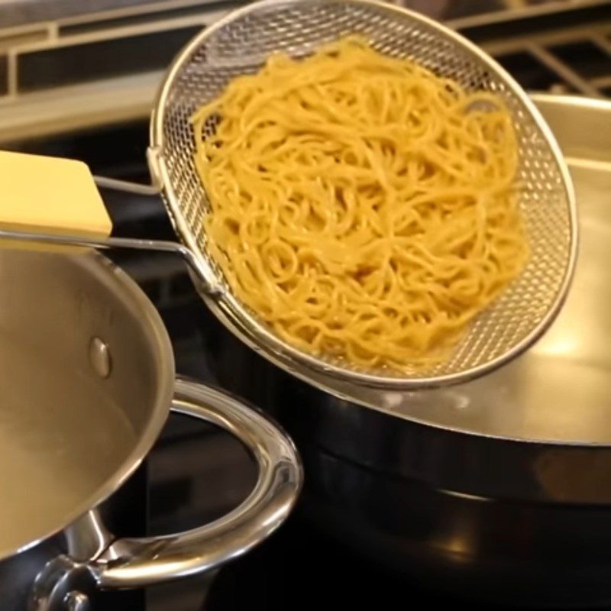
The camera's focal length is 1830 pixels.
Would the curved pot handle loop at x=224, y=529 go between two walls 4 cm apart? (Y/N) -> N.
In this picture, how far from the camera is the rivet on saucepan at x=100, y=357? [cm] Number only. -> 78.9
Quick check: how far is the rivet on saucepan at x=100, y=357 from the curved pot handle loop at x=224, y=529? [cm] Number only. -> 13.7
Camera-to-curved pot handle loop at x=224, y=529 range? [cm] Number only. -> 68.1
From end to end, how long is the rivet on saucepan at x=100, y=357? [cm] Number only. -> 1.7
